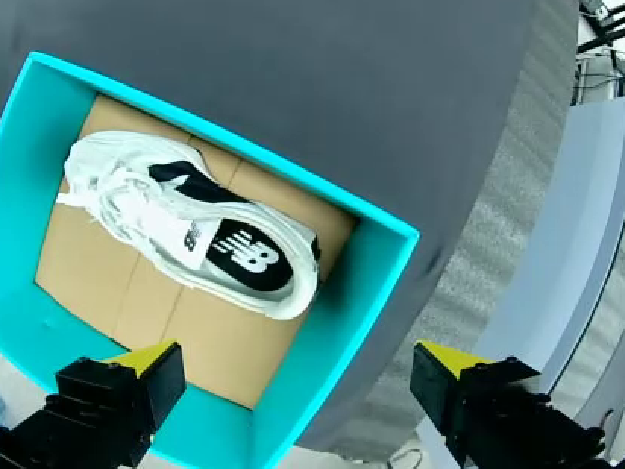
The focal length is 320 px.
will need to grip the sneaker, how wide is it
88 mm.

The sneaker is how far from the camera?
248 mm.

